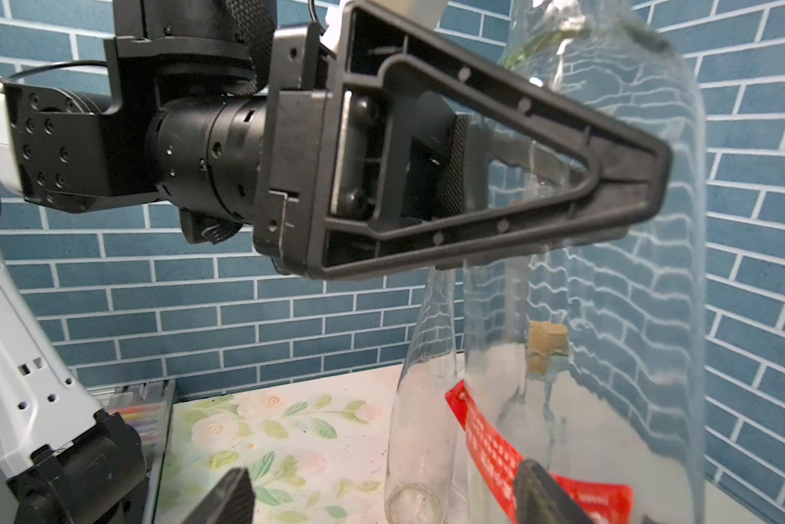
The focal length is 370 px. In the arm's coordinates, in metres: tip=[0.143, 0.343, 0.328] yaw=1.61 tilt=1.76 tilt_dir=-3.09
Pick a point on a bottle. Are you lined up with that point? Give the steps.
Bottle: pixel (410, 497)
Where the gripper would land, going straight down: below the picture
Offset right in the picture ≈ 0.061 m
Offset up in the picture ≈ 0.270 m
Picture right, in the arm's axes = (cos(yaw), sin(yaw)) = (cos(1.61), sin(1.61)) = (-0.039, 0.999)
Picture up, in the arm's axes = (-sin(yaw), cos(yaw)) = (-0.999, -0.039)
Move = offset right × picture right + offset up × picture up = 0.061 × (-0.039, 0.999) + 0.270 × (-0.999, -0.039) = (-0.272, 0.050) m
Target = tip + move = (0.143, 0.343) + (-0.272, 0.050) = (-0.129, 0.393) m
Length of the move = √((-0.272)² + 0.050²) = 0.277 m
Lined up (within 0.02 m)? 0.277 ≥ 0.02, so no
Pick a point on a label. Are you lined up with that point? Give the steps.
Label: pixel (605, 501)
Where the gripper would land, going straight down: below the picture
Offset right in the picture ≈ 0.066 m
Offset up in the picture ≈ 0.006 m
Picture right, in the arm's axes = (cos(yaw), sin(yaw)) = (cos(1.61), sin(1.61)) = (-0.039, 0.999)
Picture up, in the arm's axes = (-sin(yaw), cos(yaw)) = (-0.999, -0.039)
Move = offset right × picture right + offset up × picture up = 0.066 × (-0.039, 0.999) + 0.006 × (-0.999, -0.039) = (-0.009, 0.066) m
Target = tip + move = (0.143, 0.343) + (-0.009, 0.066) = (0.134, 0.409) m
Length of the move = √((-0.009)² + 0.066²) = 0.067 m
Lined up (within 0.02 m)? 0.067 ≥ 0.02, so no
